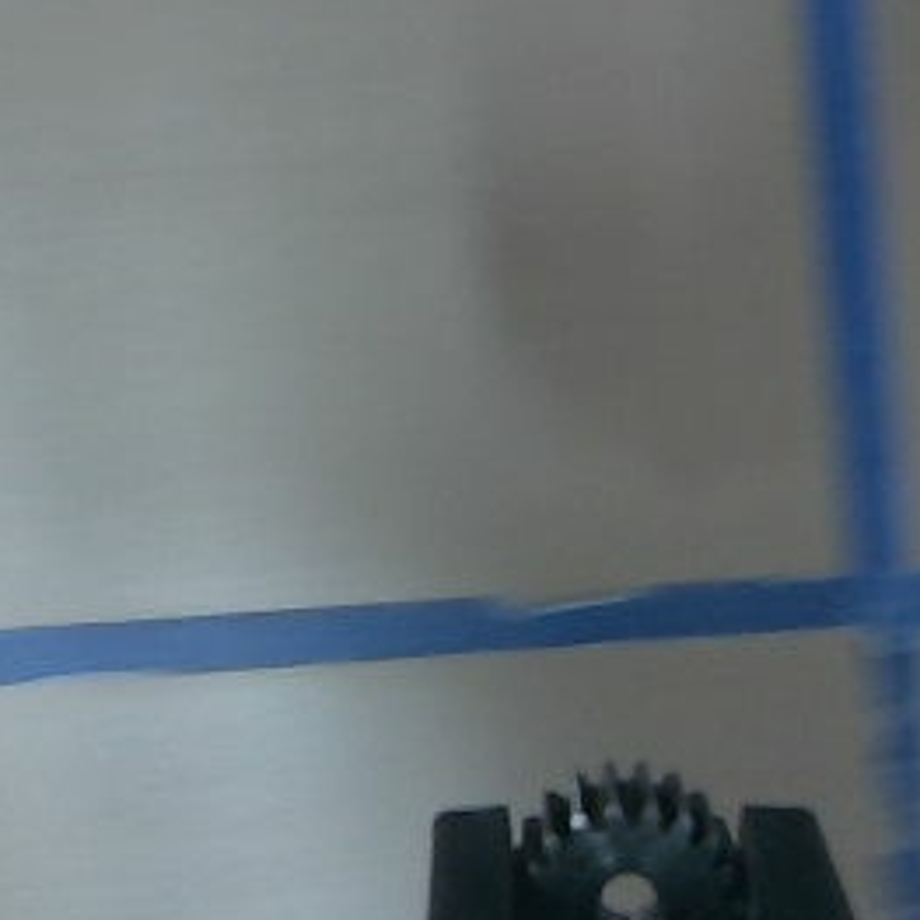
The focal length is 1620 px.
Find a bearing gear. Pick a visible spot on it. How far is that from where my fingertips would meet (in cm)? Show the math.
Where the fingertips would meet: pixel (624, 910), depth ≈ 16.0 cm
Bearing gear: pixel (624, 865), depth ≈ 14.6 cm
Ahead = object depth - fingertip depth = 14.6 - 16.0 = -1.4 cm
Right of the fingertips ≈ -0.1 cm
Down from the fingertips ≈ -0.9 cm
Straight-line distance = √(ahead² + right² + down²) = √((-1.4)² + (-0.1)² + (-0.9)²) = 1.7 cm
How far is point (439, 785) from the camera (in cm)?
27.6
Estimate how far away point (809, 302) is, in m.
0.258
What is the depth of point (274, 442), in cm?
26.3
